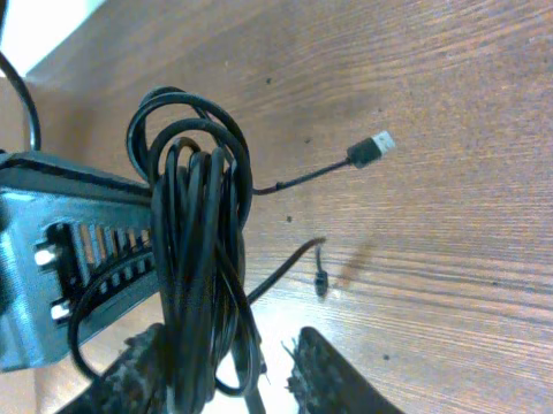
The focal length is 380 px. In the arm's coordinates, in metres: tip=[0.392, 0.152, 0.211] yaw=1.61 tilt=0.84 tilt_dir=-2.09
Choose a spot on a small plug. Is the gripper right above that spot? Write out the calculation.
Small plug: at (371, 148)
Where the gripper would land: (459, 253)
Gap right in the picture ~ -0.063 m
Gap up in the picture ~ 0.077 m
Picture right, in the arm's axes = (cos(yaw), sin(yaw)) = (cos(1.61), sin(1.61)) = (-0.039, 0.999)
Picture up, in the arm's axes = (-sin(yaw), cos(yaw)) = (-0.999, -0.039)
Move = gap right * picture right + gap up * picture up = -0.063 * (-0.039, 0.999) + 0.077 * (-0.999, -0.039) = (-0.074, -0.066) m
Target = tip + move = (0.392, 0.152) + (-0.074, -0.066) = (0.318, 0.086) m
Distance to move = sqrt((-0.074)**2 + (-0.066)**2) = 0.099 m
Lined up (within 0.02 m)? 0.099 >= 0.02, so no
